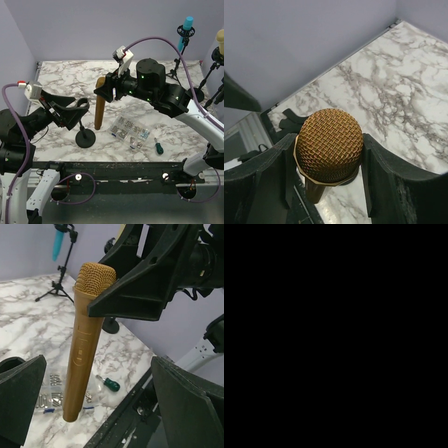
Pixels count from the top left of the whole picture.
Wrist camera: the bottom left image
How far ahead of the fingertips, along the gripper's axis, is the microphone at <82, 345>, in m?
0.057 m
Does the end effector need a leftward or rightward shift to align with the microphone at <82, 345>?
left
